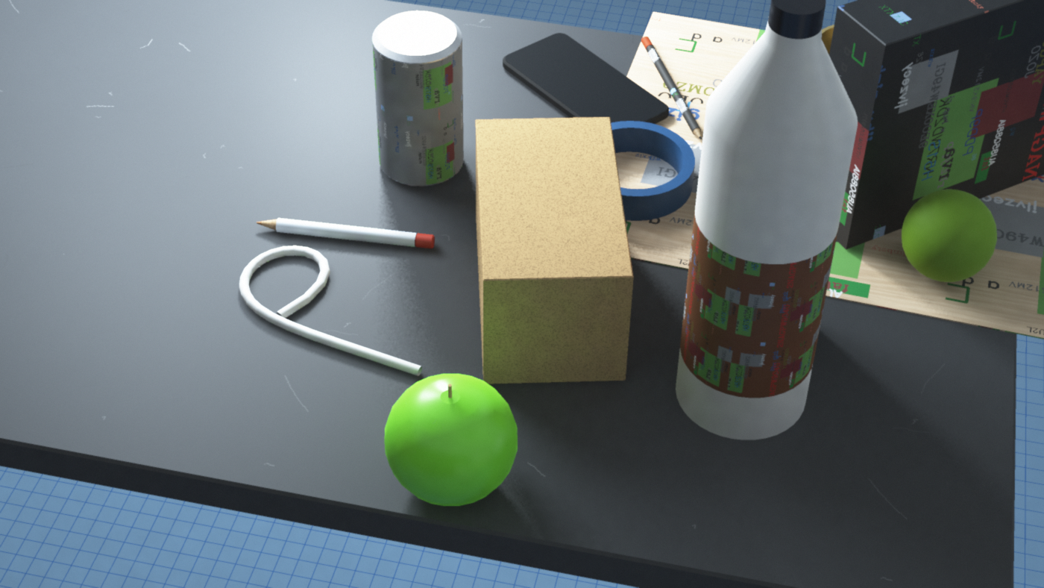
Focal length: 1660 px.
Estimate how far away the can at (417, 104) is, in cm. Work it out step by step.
True span ≈ 13.3 cm
Opposite edges: (416, 11), (419, 186)
Span in the image = √((419 − 416)² + (186 − 11)²) = 175 px
Distance = focal length × true span ÷ span in the image = 1660 × 13.3 ÷ 175 = 126.2 cm
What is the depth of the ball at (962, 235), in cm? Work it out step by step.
True span ≈ 6.5 cm
Opposite edges: (901, 235), (996, 235)
Span in the image = 996 − 901 = 95 px
Distance = focal length × true span ÷ span in the image = 1660 × 6.5 ÷ 95 = 113.6 cm
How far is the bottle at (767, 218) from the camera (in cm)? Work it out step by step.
True span ≈ 8.5 cm
Opposite edges: (695, 210), (838, 226)
Span in the image = √((838 − 695)² + (226 − 210)²) = 144 px
Distance = focal length × true span ÷ span in the image = 1660 × 8.5 ÷ 144 = 98.0 cm
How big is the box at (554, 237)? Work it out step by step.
True span ≈ 19.4 cm
Opposite edges: (551, 118), (558, 381)
Span in the image = √((558 − 551)² + (381 − 118)²) = 263 px
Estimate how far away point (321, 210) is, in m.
1.26
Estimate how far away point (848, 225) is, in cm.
121.9
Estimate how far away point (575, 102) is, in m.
1.35
